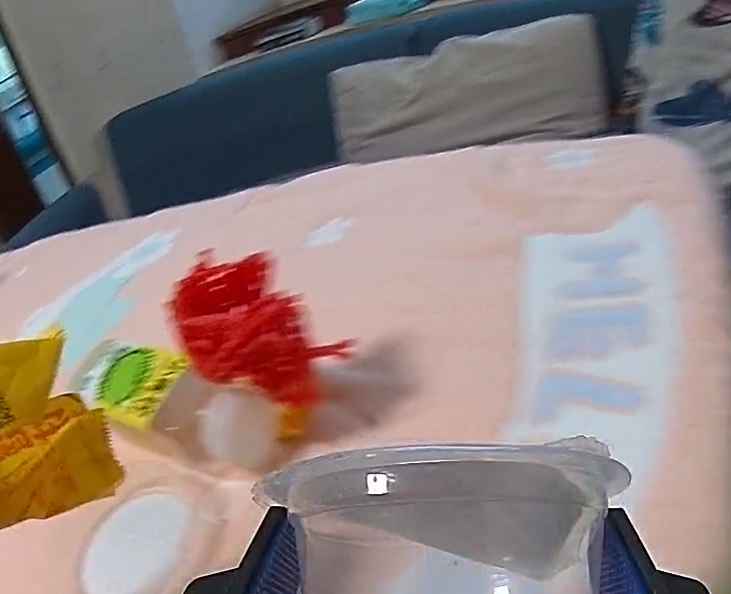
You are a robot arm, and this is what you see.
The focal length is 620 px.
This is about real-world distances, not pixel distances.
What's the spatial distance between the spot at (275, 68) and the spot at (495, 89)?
58.1 centimetres.

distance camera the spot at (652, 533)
20.0 centimetres.

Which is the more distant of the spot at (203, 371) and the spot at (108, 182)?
The spot at (108, 182).

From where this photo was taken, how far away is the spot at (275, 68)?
141.4 centimetres.

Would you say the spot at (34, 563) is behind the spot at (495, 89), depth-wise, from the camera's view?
No.

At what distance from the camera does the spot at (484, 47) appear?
110.6 centimetres.

